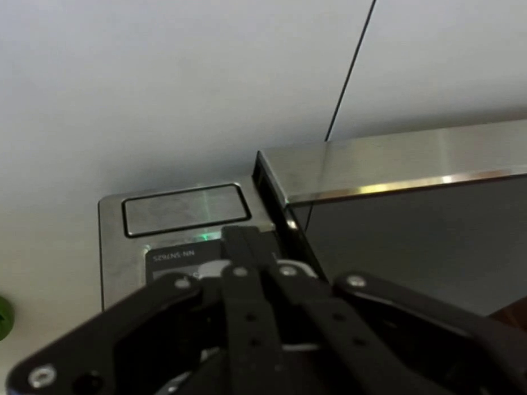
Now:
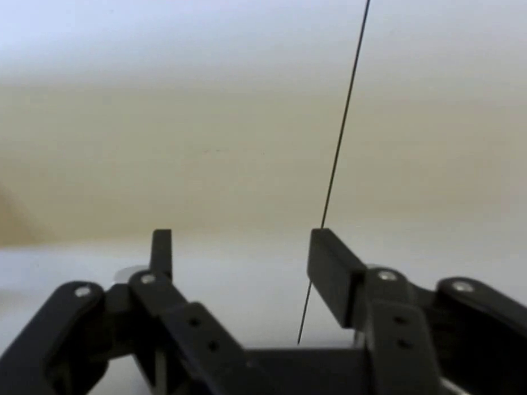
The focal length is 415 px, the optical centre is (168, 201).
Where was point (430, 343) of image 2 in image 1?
on the gripper
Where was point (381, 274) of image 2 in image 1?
on the gripper
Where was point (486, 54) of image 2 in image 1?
out of view
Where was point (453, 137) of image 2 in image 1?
out of view
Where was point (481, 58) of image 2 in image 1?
out of view
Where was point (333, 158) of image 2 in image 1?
out of view
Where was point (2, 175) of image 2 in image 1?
out of view
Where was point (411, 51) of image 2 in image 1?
out of view
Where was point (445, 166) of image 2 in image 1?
out of view
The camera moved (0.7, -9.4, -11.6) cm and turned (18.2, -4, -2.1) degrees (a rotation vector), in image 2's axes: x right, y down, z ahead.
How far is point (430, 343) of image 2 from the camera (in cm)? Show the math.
Same point in image 1: it moves with the camera, so can't triangulate
Estimated depth ~ 8.9 cm
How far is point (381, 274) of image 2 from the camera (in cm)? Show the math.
Same point in image 1: it moves with the camera, so can't triangulate
Estimated depth ~ 12.4 cm
